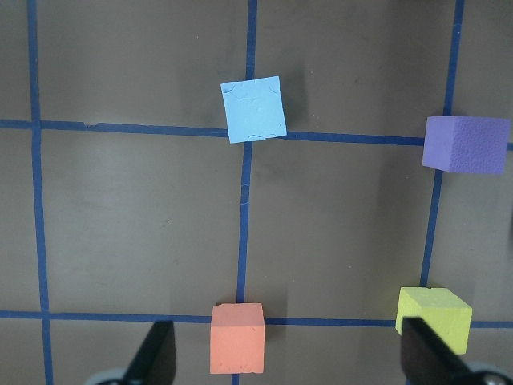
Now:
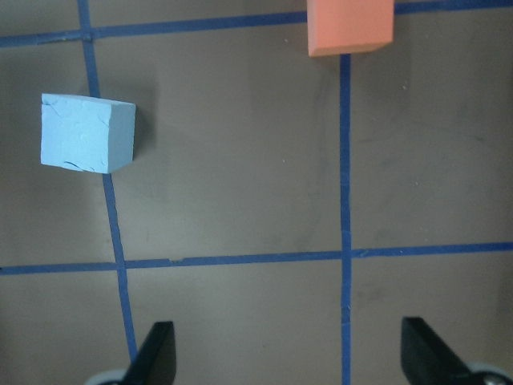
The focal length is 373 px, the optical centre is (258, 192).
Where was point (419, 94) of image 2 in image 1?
out of view
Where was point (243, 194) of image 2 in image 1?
[158, 65]
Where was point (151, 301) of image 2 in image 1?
[63, 164]
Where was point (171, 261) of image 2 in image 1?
[85, 124]
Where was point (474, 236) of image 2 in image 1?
[358, 126]
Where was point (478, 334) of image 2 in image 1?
[360, 220]
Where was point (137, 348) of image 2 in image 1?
[44, 213]
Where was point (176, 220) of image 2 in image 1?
[94, 84]
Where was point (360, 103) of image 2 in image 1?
out of view
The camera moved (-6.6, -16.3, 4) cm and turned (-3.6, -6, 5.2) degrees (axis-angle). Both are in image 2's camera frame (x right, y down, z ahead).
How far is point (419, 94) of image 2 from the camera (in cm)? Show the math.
Same point in image 1: out of view, so can't triangulate
Estimated depth ≈ 35.0 cm
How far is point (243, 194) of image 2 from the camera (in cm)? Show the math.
Same point in image 1: (158, 65)
Lens distortion: small
Corrected for the turn = (158, 65) rotated by (3.6, 6, -5.2) degrees = (185, 50)
Parallax in y = 50 − 194 = -144 px
Pixels from centre = 50 − 192 = -142 px
Depth = (focal length × move down − pixels from centre × move ahead) ÷ parallax = (373 × (-16.3) − (-142) × 4) ÷ (-144) = (-6079.9 − (-568)) ÷ (-144) = -5511.9 ÷ (-144) = 38.3 cm
